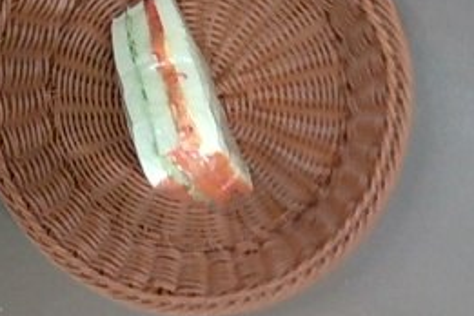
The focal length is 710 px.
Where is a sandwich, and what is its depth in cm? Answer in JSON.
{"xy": [177, 97], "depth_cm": 42.1}
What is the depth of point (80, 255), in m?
0.507
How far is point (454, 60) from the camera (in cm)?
50.6
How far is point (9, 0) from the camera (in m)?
0.460
